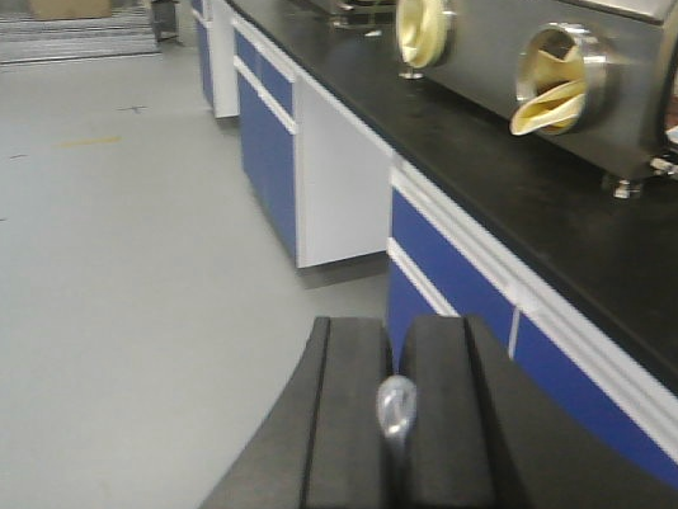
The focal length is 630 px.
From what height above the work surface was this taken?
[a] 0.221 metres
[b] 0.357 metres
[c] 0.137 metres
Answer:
[b]
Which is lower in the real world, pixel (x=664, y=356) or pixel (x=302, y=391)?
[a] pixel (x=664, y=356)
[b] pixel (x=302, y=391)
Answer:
[a]
